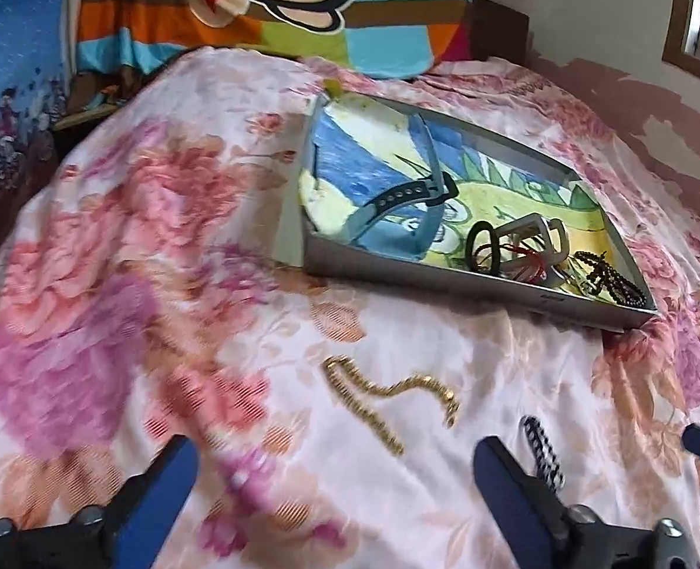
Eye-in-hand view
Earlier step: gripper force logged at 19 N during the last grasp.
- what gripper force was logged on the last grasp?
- The logged gripper force was 19 N.
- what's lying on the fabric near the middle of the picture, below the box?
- a gold-coloured chain
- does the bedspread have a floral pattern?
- Yes, it's covered in flowers.
- distance from camera to point column 628, row 295? A rough figure will do.
- about 0.28 meters
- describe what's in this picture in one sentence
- A shallow box holding bands and beaded jewellery sits on a floral bedspread, with a gold chain and a black-and-white band lying in front of it and gripper fingers at the bottom edge.
- By how much does the camera's distance to point column 308, row 535 exceed its distance to point column 542, row 532? A rough figure will do.
- about 0.06 meters
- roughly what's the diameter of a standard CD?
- A standard CD is 12 cm across.
